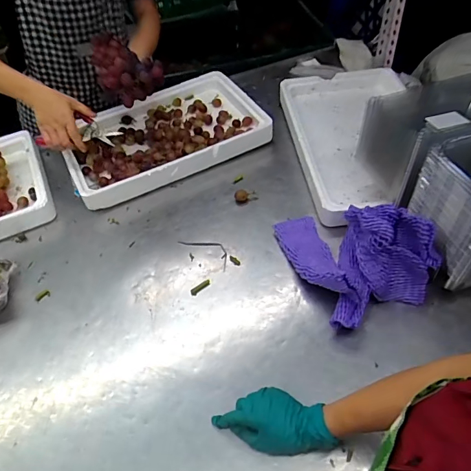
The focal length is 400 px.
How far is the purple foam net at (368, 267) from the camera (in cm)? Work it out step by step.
Opposite edges: (287, 259), (442, 259)
Physical size ~ 26.6 cm
Size in pixels = 442 - 287 = 155 px
Distance from the camera = focal length * physical size / size in pixels = 400 * 26.6 / 155 = 68.6 cm
